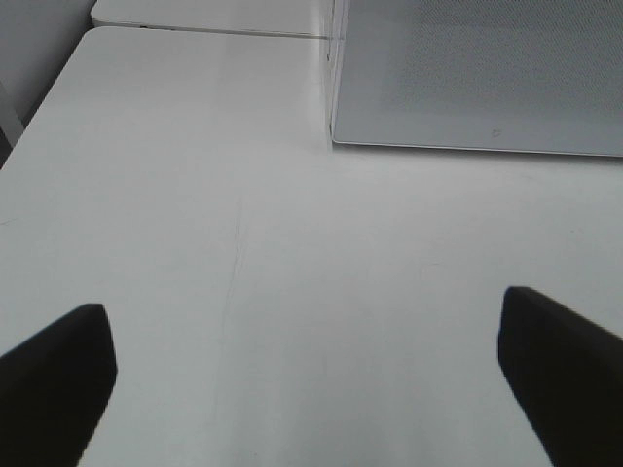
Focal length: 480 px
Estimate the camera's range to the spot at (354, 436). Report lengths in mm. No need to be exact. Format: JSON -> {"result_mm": 347}
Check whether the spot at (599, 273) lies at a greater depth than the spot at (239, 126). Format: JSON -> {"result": false}
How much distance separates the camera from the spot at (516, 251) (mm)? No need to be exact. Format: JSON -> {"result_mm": 464}
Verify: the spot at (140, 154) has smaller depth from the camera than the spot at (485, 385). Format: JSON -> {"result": false}
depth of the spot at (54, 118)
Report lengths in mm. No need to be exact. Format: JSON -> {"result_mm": 574}
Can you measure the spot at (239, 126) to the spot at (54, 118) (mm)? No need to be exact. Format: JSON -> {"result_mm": 219}
